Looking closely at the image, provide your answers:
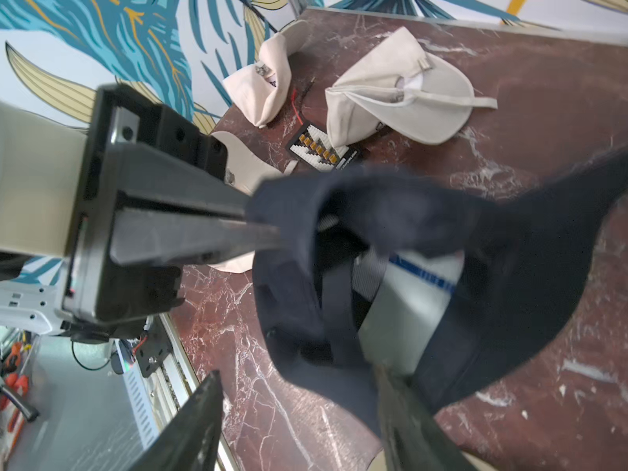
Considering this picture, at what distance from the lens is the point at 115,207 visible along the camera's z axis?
0.101 m

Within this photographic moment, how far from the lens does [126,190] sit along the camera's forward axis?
10.2 centimetres

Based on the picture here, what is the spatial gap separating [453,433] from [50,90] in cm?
82.2

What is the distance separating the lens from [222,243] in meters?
0.102

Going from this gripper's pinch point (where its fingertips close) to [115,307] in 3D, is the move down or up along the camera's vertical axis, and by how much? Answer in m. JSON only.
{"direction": "up", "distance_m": 0.021}

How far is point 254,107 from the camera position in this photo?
1.802 ft

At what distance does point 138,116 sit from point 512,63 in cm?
49.3

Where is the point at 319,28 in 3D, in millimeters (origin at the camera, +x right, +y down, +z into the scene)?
(12, -457, 621)

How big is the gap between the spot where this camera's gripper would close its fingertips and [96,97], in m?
0.142

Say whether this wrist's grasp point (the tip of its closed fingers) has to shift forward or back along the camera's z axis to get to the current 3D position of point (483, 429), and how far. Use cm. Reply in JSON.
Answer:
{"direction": "forward", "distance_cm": 18.2}

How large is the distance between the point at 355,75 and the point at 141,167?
423mm

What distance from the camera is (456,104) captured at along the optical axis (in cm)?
39.1

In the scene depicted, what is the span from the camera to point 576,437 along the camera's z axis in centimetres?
25.3

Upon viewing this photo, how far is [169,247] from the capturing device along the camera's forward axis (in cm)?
10.0

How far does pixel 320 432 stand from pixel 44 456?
606 mm

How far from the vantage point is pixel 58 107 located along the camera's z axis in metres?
0.498

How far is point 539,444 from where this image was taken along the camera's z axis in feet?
0.853

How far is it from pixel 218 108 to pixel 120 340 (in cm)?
58.1

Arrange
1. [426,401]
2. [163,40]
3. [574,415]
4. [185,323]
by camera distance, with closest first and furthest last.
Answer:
[426,401] < [574,415] < [185,323] < [163,40]

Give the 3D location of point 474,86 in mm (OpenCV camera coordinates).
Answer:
(239, -207, 407)

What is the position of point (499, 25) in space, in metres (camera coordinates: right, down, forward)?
(0.299, -0.317, 0.441)

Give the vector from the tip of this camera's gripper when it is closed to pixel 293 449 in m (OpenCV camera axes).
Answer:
(-0.022, 0.205, 0.244)

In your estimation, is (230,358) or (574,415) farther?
(230,358)

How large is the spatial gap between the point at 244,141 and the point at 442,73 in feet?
1.307

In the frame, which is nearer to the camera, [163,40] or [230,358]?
[230,358]

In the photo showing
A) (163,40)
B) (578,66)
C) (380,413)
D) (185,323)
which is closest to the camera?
(380,413)
